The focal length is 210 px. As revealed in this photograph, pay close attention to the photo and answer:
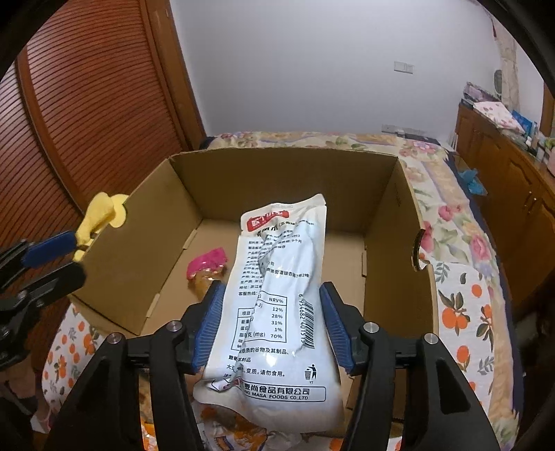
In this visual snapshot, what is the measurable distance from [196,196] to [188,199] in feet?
0.044

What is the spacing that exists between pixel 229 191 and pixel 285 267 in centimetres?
20.9

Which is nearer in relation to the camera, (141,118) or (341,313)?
(341,313)

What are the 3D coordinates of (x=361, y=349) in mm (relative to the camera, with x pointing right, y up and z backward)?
(34, -45, -66)

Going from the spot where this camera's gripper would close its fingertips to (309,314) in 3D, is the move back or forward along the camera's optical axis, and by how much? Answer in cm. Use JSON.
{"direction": "back", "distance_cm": 3.2}

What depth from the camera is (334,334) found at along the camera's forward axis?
82mm

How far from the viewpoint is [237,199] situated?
304 mm

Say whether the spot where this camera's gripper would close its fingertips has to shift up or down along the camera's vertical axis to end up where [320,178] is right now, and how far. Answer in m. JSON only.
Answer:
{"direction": "up", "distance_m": 0.096}

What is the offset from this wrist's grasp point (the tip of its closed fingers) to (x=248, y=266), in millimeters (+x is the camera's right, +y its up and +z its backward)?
(-16, 14, -3)

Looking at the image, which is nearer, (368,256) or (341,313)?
(341,313)

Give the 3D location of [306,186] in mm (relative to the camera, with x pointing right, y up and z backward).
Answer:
(42, 53, -255)

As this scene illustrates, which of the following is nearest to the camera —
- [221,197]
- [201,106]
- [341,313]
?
[341,313]

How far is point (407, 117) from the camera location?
1.445 meters

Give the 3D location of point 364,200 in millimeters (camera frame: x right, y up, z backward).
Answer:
(113, 36, -242)

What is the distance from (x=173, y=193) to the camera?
29.1 centimetres

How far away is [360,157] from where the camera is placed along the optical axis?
20.6 centimetres

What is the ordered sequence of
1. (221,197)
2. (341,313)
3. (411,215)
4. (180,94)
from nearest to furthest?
(341,313) → (411,215) → (221,197) → (180,94)

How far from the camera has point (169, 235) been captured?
289mm

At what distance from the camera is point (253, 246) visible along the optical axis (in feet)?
0.478

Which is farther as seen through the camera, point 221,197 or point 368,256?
point 221,197

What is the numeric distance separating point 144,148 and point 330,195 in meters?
0.966

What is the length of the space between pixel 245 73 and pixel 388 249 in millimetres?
2004

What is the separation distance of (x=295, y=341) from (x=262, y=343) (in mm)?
14

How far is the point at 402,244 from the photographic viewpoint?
15.4 centimetres

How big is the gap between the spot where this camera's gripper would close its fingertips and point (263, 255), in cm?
2.2

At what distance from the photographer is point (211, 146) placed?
1.002 m

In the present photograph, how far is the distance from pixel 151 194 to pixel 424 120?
215.3 centimetres
